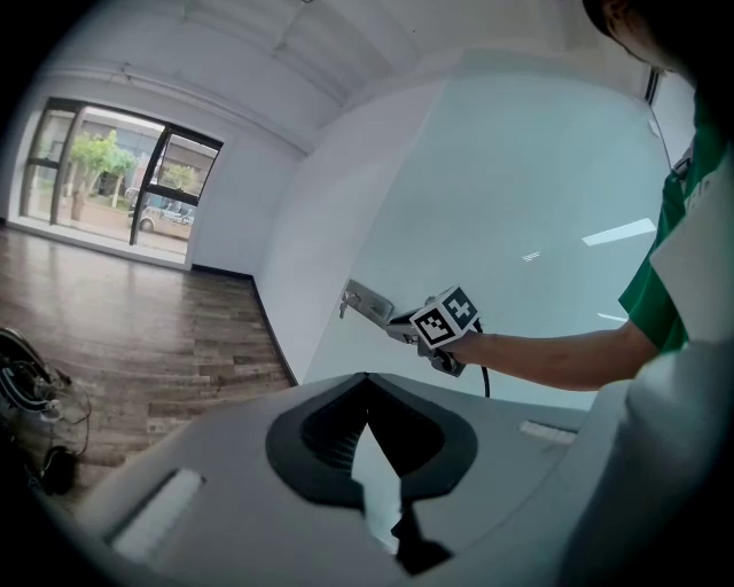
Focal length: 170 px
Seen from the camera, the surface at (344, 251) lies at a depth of 94 cm.
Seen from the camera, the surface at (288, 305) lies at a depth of 134 cm.
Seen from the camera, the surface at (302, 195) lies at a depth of 164 cm.
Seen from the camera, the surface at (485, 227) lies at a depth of 42 cm.
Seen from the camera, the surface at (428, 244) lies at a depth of 54 cm.
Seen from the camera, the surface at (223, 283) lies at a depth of 199 cm.
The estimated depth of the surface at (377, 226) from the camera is 73 cm.
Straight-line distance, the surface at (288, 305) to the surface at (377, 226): 101 cm.
